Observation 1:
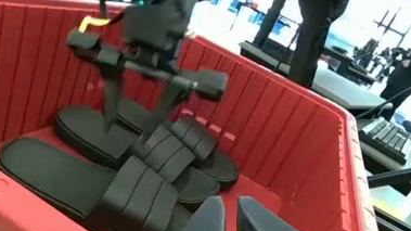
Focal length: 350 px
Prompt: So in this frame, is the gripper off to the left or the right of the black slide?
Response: Right

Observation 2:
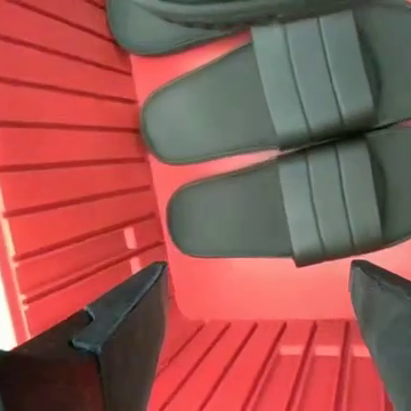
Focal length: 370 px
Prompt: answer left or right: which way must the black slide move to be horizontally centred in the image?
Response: Left

